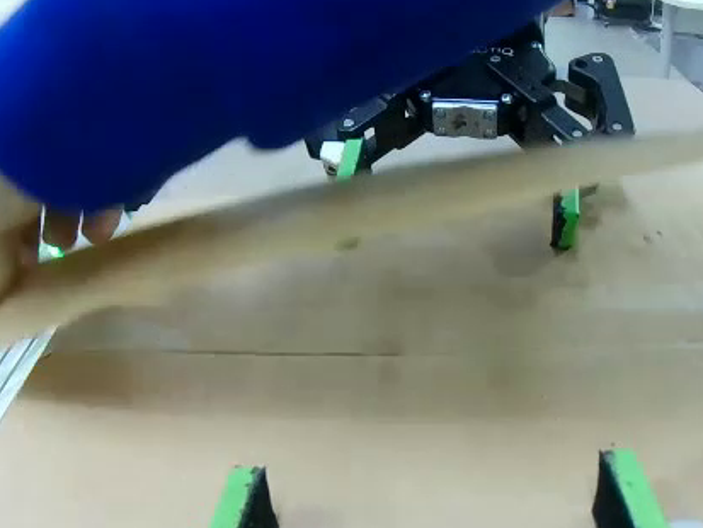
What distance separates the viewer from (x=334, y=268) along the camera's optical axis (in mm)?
430

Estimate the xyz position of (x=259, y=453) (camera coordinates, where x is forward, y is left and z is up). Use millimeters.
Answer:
(303, 48, -97)

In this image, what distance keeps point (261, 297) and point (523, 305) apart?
174mm

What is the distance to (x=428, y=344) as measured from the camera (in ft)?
1.156

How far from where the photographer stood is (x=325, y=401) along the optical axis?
1.070ft

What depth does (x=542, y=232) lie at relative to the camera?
43.8cm

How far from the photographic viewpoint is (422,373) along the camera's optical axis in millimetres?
334

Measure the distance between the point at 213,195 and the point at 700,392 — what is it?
431mm

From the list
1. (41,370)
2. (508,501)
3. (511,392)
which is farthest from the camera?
(41,370)

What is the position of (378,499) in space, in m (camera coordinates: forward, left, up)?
(0.272, -0.011, -0.110)

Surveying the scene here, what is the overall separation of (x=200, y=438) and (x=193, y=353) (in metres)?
0.073

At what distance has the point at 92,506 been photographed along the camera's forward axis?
11.33 inches

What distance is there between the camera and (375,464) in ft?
0.948

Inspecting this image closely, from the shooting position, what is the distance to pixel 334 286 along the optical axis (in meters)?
0.412

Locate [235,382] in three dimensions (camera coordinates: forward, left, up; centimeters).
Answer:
(35.1, 6.8, -6.8)

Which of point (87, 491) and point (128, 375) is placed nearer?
point (87, 491)

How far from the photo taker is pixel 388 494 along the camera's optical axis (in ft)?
0.896

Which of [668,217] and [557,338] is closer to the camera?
[557,338]

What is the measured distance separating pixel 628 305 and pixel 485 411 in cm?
12.6

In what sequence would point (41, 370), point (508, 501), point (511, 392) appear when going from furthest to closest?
point (41, 370), point (511, 392), point (508, 501)

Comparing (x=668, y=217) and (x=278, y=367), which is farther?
(x=668, y=217)

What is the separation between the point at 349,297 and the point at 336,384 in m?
0.079

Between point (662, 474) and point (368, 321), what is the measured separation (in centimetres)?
19.5
